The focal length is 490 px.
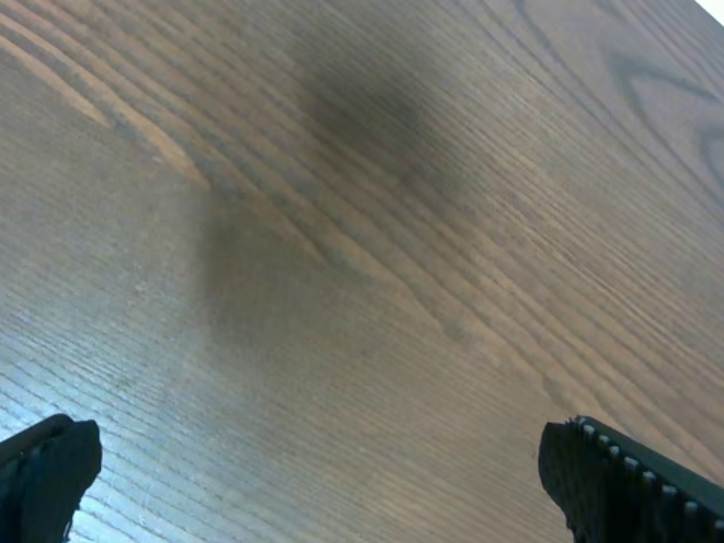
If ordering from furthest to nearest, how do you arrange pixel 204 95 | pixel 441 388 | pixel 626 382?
1. pixel 626 382
2. pixel 441 388
3. pixel 204 95

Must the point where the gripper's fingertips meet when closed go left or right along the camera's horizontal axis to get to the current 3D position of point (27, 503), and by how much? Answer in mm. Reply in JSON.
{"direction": "left", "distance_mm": 46}

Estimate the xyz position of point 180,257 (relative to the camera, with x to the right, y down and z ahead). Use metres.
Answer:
(-0.097, -0.008, 0.253)

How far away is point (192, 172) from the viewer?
25.9 cm

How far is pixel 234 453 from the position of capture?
9.99 inches

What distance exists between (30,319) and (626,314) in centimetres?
37.1

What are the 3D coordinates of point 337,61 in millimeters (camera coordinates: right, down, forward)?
(-16, -128, 297)

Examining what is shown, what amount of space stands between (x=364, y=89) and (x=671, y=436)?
321 mm

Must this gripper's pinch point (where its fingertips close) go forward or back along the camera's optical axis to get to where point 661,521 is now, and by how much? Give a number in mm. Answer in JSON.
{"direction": "back", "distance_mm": 22}

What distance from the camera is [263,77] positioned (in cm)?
28.0

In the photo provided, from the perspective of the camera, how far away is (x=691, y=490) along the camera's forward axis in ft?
0.23

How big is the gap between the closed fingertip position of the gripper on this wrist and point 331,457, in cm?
19.1

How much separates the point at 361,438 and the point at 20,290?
0.19m

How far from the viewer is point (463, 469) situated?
0.986 feet

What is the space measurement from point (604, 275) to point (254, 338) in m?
0.25

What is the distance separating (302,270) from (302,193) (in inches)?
1.75

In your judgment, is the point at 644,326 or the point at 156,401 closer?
the point at 156,401

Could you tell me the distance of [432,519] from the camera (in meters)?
0.29

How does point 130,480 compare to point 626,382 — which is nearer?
point 130,480

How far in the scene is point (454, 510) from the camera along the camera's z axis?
29.6 centimetres

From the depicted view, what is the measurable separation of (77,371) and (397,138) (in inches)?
8.76

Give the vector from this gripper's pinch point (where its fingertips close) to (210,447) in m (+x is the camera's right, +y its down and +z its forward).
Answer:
(-0.071, 0.058, 0.155)

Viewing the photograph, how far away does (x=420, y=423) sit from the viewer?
0.962 ft

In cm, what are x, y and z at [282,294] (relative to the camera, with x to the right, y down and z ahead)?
(-4.4, 1.3, 27.1)

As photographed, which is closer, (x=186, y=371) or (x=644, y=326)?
(x=186, y=371)

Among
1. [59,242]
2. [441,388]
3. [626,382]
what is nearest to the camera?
[59,242]

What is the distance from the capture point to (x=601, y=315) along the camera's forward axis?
0.35 metres
